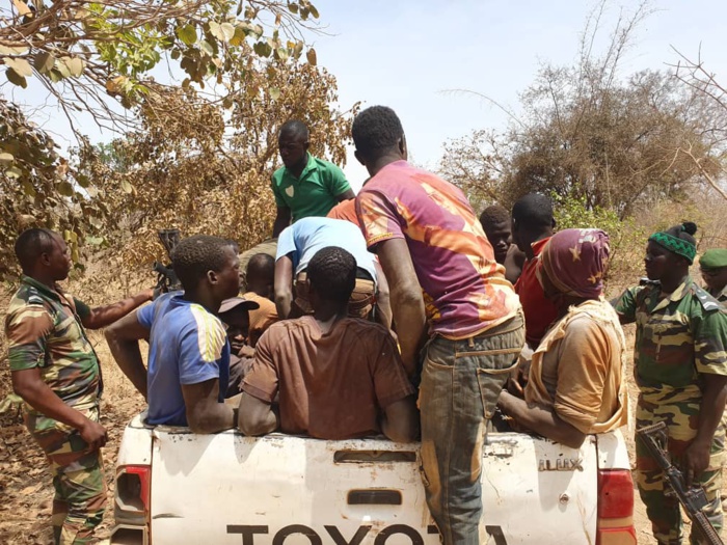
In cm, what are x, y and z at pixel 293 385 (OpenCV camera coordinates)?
(-26, 43, 221)

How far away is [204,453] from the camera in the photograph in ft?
7.02

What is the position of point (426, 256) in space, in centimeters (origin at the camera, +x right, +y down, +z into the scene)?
(24, -6, 219)

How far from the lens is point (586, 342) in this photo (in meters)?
2.15

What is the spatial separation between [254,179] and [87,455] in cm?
487

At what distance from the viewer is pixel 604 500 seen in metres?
2.06

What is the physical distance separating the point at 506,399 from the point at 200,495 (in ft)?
3.94

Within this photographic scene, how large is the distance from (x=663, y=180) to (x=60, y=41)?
1244 centimetres

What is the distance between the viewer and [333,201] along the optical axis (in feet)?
15.1

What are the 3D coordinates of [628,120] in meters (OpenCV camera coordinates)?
(5.54, -3.16, 12.21)

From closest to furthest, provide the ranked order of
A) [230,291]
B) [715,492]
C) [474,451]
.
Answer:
[474,451]
[230,291]
[715,492]

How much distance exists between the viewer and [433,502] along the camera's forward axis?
6.79ft

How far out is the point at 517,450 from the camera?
213cm

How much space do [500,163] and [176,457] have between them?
11901mm

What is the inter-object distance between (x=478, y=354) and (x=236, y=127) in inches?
274

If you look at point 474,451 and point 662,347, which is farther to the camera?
point 662,347

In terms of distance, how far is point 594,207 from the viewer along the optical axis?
10961 millimetres

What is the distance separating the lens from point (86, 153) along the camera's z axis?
14.4 feet

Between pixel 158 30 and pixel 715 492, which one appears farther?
pixel 158 30

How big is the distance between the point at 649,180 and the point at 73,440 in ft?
39.3

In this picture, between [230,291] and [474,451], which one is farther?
[230,291]

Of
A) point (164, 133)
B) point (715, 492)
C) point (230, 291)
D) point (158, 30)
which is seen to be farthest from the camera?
point (164, 133)

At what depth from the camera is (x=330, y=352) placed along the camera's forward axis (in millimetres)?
2205
